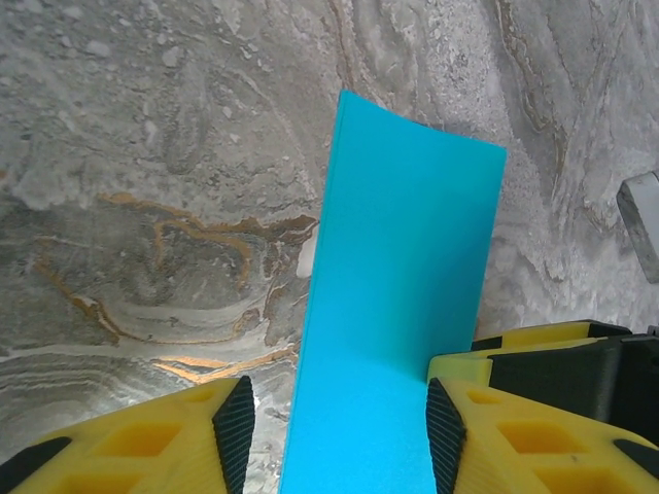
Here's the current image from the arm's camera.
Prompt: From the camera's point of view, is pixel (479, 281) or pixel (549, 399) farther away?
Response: pixel (479, 281)

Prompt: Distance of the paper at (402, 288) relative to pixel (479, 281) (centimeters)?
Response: 5.2 cm

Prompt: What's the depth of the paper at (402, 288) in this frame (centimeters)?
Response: 16.1 cm

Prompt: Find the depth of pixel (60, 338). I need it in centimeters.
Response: 9.0 cm

